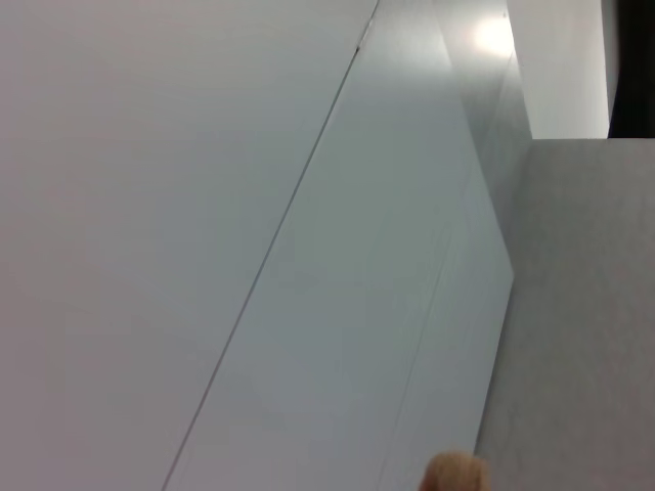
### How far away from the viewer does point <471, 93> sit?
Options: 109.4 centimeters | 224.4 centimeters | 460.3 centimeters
109.4 centimeters

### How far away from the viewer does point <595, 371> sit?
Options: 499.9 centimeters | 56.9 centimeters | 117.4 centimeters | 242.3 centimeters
117.4 centimeters

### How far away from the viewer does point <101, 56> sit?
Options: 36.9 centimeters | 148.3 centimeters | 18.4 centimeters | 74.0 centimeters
36.9 centimeters

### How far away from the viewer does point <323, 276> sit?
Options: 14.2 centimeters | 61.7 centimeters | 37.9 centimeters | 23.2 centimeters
61.7 centimeters

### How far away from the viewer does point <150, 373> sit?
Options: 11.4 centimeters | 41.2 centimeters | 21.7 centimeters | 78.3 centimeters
41.2 centimeters

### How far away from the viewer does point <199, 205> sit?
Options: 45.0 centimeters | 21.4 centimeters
45.0 centimeters

